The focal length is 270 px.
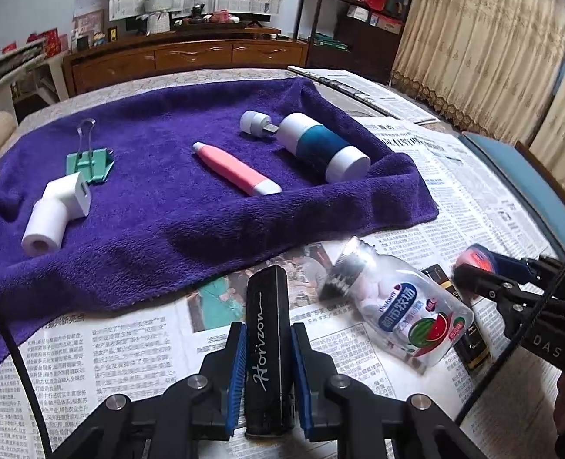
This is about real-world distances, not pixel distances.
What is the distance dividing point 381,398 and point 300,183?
0.166 m

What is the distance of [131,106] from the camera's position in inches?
9.03

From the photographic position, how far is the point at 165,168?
19.6cm

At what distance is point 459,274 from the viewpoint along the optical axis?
0.165m

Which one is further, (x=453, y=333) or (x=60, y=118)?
(x=60, y=118)

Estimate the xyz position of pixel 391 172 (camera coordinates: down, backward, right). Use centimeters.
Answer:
(-4.6, -19.7, 8.6)

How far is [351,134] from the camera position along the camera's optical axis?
239 millimetres

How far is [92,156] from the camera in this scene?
17.2 centimetres

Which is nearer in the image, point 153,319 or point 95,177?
point 153,319

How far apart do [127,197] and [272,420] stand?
0.169 meters

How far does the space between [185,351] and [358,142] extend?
218 mm

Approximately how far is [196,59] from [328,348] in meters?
2.076

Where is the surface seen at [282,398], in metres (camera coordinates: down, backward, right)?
(0.065, -0.089, 0.001)

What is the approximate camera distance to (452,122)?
1.989m

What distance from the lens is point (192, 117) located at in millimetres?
263

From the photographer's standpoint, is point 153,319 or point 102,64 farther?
point 102,64

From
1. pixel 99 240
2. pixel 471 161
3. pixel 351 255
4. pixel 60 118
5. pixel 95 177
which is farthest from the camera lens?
pixel 471 161

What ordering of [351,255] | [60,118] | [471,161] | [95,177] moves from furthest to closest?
1. [471,161]
2. [60,118]
3. [95,177]
4. [351,255]

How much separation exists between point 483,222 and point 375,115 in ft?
0.756

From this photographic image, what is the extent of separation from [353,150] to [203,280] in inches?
5.40

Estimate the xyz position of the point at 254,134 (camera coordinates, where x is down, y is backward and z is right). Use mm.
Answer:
(-90, -238, -25)

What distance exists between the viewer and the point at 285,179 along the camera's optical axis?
207 millimetres

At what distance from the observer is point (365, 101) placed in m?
0.403
